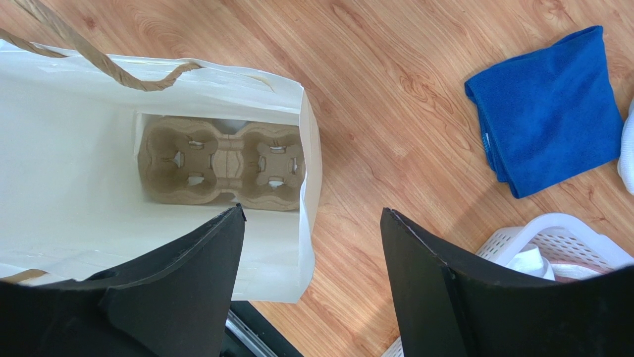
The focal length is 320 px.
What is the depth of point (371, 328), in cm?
44.9
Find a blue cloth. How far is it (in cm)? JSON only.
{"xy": [551, 104], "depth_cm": 37.8}
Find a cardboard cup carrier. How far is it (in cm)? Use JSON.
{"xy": [223, 160], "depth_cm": 41.5}
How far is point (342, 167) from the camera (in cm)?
42.6
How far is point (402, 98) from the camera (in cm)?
41.3
